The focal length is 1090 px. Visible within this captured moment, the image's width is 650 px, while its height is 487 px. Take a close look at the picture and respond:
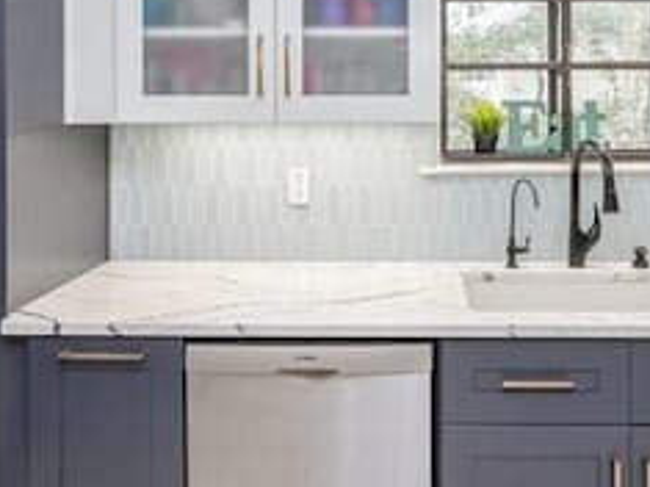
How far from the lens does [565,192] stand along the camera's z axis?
3318 mm

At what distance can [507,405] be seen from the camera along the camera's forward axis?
2.64 metres

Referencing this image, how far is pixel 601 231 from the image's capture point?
10.7 ft

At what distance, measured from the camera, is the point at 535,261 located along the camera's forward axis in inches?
131

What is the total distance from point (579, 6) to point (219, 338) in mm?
1596

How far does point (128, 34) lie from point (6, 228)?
2.08ft

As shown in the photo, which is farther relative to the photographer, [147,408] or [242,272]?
[242,272]

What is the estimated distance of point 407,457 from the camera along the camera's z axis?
267cm

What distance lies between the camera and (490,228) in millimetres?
3347

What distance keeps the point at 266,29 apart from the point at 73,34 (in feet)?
1.74

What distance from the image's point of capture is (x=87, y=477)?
2.77 m

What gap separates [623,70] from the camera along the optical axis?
11.1ft

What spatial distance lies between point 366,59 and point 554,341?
36.2 inches

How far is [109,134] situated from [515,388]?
1.53 meters

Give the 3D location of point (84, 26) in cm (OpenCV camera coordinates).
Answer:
(-65, -60, 299)

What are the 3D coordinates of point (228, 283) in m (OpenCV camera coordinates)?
(-0.27, 0.11, 3.12)

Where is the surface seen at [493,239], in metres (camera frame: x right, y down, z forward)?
(0.52, -0.01, 3.35)

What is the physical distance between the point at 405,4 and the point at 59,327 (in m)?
1.21

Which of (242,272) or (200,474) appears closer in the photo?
(200,474)

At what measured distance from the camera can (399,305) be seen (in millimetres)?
2772

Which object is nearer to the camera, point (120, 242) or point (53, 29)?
point (53, 29)
